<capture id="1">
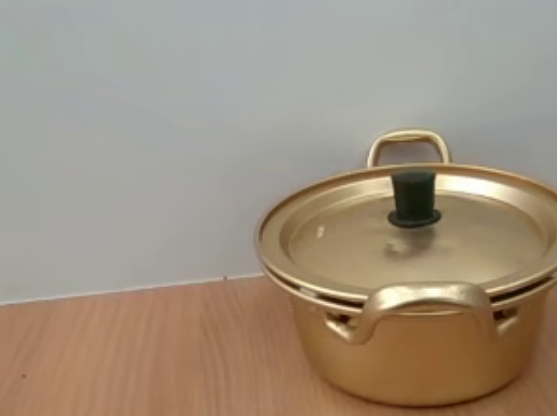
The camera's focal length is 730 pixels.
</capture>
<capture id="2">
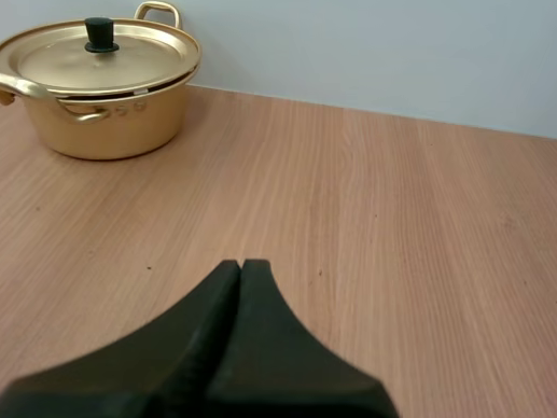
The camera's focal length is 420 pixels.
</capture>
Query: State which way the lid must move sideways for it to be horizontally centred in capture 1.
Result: left
